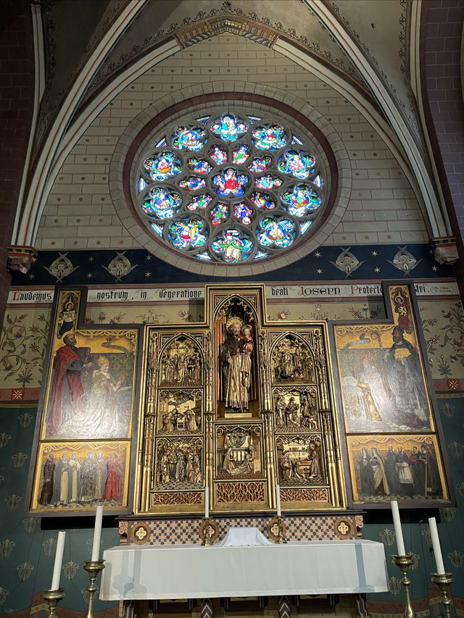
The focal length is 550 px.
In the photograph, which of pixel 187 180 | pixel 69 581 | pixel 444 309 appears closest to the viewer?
pixel 69 581

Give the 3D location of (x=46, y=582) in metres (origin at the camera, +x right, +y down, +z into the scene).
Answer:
(-2.14, 3.16, 6.41)

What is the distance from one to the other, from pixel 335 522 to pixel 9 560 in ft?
12.5

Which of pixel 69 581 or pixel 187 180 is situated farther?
pixel 187 180

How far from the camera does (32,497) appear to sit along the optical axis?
633cm

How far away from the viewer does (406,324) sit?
743 centimetres

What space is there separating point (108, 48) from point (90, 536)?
7.35m

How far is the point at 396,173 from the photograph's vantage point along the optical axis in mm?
9070

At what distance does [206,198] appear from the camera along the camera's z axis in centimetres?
948

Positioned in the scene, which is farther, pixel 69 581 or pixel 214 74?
pixel 214 74

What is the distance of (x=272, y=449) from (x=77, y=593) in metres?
2.79

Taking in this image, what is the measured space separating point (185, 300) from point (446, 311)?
3.71 metres

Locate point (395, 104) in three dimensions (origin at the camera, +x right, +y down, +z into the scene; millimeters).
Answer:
(2627, -3285, 8914)

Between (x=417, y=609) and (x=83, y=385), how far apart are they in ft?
15.6

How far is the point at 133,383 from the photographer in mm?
7098

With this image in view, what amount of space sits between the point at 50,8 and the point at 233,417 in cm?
697

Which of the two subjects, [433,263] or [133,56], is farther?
[133,56]

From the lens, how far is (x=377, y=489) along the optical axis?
657 cm

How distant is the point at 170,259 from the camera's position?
831 centimetres

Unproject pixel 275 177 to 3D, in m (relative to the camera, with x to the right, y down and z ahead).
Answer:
(0.75, -2.28, 9.62)

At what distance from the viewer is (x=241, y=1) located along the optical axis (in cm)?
1000

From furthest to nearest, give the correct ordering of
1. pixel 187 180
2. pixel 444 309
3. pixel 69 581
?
1. pixel 187 180
2. pixel 444 309
3. pixel 69 581

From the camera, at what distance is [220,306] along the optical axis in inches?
293
